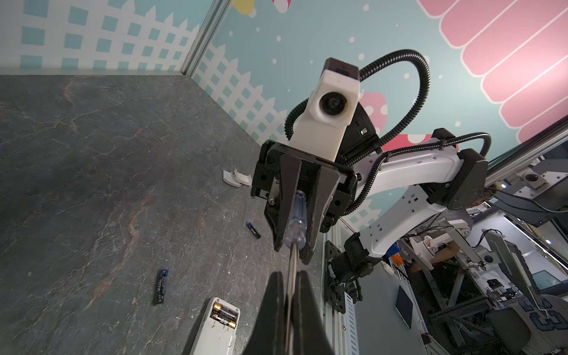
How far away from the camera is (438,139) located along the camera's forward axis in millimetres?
375

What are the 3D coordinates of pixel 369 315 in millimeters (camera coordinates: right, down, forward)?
(239, 395, 581)

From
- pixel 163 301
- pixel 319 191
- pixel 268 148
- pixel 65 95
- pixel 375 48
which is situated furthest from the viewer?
pixel 375 48

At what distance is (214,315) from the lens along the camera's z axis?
296 millimetres

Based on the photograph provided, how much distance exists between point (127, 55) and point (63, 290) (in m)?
0.526

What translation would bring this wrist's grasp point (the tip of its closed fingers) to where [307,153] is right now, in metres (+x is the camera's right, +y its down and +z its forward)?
(0.021, -0.069, 0.106)

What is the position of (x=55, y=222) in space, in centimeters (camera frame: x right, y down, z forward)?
(-29.4, 6.0, 25.1)

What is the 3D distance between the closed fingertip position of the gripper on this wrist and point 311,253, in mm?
49

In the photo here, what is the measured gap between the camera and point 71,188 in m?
0.282

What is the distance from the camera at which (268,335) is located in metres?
0.060

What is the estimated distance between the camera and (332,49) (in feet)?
2.101

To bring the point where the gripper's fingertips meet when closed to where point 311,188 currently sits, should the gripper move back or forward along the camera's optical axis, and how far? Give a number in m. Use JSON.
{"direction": "forward", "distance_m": 0.084}

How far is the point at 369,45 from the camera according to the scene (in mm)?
617

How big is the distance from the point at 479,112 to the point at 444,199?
45.5cm

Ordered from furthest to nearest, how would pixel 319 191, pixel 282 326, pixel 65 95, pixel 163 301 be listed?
pixel 65 95 > pixel 163 301 > pixel 319 191 > pixel 282 326

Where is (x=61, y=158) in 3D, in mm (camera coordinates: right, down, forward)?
(-338, -18, 296)

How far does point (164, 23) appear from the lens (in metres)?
0.538

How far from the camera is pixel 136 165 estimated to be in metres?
0.370

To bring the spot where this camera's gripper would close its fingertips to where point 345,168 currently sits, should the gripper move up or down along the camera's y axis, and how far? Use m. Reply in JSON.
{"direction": "up", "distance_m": 0.054}

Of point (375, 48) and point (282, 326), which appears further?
point (375, 48)

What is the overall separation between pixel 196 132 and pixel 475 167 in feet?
2.012

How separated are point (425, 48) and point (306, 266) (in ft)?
2.244

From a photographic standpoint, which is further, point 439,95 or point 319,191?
point 439,95

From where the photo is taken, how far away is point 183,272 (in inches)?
12.42

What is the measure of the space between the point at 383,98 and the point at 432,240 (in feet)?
3.485

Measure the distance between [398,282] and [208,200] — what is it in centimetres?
88.0

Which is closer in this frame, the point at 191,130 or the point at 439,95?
the point at 191,130
